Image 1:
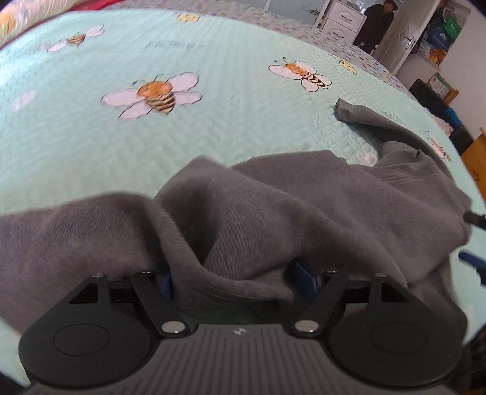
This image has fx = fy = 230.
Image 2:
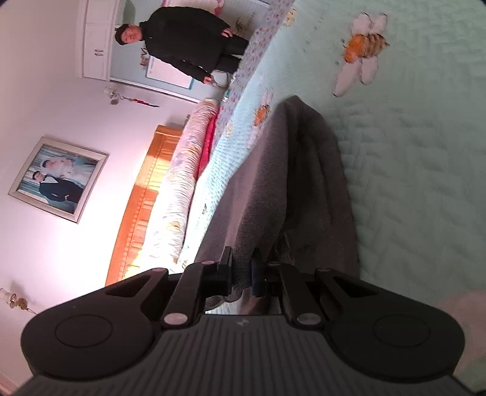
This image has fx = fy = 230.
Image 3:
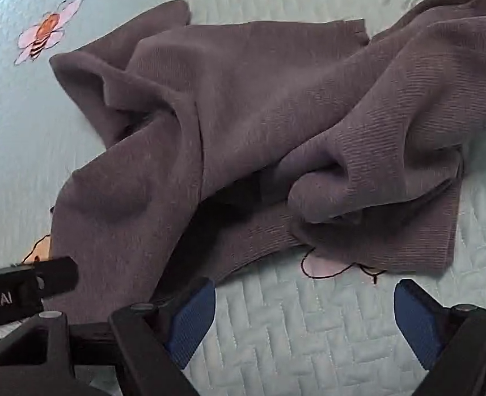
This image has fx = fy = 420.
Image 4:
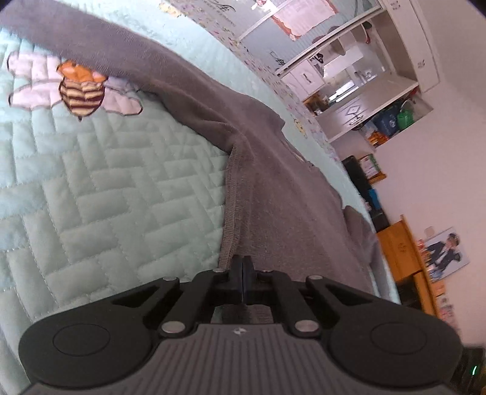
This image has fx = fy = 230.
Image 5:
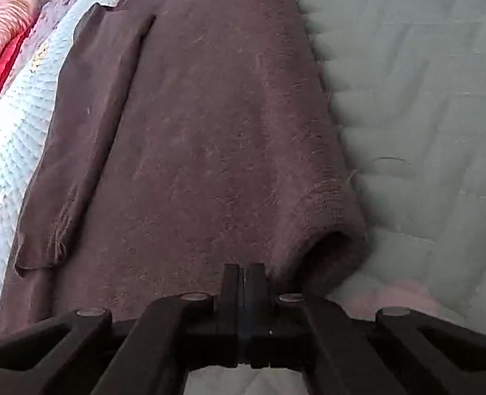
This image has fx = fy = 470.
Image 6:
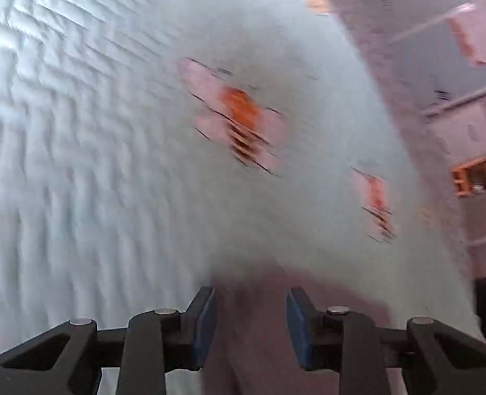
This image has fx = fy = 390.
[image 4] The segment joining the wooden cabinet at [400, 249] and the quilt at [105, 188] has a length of 1644 mm.
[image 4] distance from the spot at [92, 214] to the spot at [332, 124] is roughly 3073 mm
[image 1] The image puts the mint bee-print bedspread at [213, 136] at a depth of 235 mm.
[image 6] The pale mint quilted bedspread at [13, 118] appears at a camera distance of 158 mm.
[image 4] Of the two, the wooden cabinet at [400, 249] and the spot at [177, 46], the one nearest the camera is the spot at [177, 46].
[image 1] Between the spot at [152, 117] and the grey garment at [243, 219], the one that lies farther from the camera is the spot at [152, 117].
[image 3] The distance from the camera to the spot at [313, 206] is 250 mm.
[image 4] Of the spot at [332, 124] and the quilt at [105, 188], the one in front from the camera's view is the quilt at [105, 188].
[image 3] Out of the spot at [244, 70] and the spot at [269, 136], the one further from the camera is the spot at [244, 70].
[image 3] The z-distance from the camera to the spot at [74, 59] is 368 mm.
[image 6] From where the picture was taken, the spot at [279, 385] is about 250 mm away.
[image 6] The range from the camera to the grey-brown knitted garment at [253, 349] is 243 mm.
